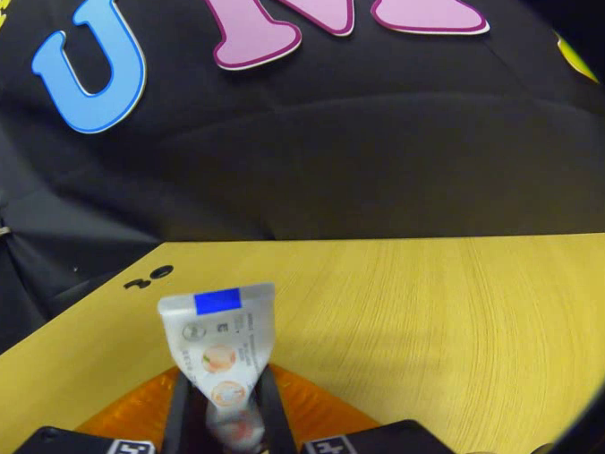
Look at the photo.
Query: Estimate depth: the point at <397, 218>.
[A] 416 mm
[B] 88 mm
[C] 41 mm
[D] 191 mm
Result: [A]
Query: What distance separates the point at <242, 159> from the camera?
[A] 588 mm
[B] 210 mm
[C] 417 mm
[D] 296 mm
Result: [C]
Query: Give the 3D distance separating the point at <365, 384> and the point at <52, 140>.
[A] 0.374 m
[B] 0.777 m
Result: [B]
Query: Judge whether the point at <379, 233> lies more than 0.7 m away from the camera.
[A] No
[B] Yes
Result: [A]
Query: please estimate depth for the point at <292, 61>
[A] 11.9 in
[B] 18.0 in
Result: [A]
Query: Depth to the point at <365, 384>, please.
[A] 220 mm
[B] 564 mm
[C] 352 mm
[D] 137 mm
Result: [A]
